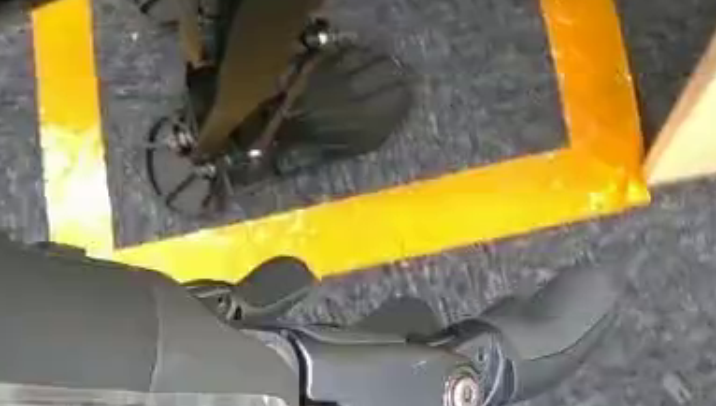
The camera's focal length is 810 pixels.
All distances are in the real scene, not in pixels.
Distance (the point at (386, 122), the point at (546, 156)): 6 inches
distance from camera to the point at (397, 60): 28 inches
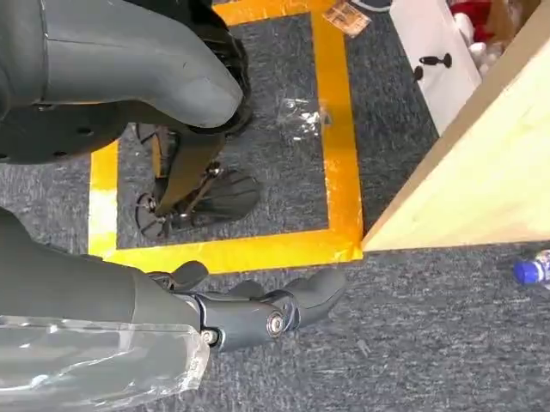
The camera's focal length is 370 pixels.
Distance (the worktop @ (516, 163), the point at (218, 275)): 21 inches
distance from camera to the worktop @ (516, 163): 10 inches
